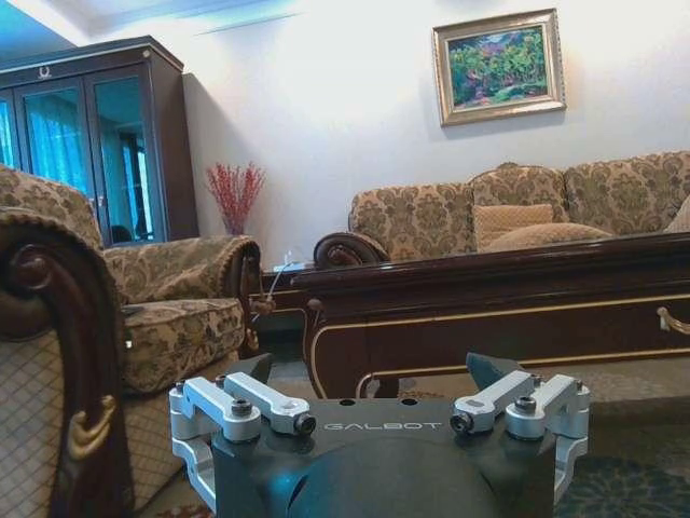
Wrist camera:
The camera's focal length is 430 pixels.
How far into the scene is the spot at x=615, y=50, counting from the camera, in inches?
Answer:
about 106.9 inches
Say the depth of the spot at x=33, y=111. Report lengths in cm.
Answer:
about 283.8 centimeters
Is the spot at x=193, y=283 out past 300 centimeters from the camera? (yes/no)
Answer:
no
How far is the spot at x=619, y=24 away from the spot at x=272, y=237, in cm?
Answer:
about 265.9 centimeters
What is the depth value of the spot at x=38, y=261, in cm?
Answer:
about 69.9 centimeters
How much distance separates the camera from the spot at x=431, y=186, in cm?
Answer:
about 264.0 centimeters
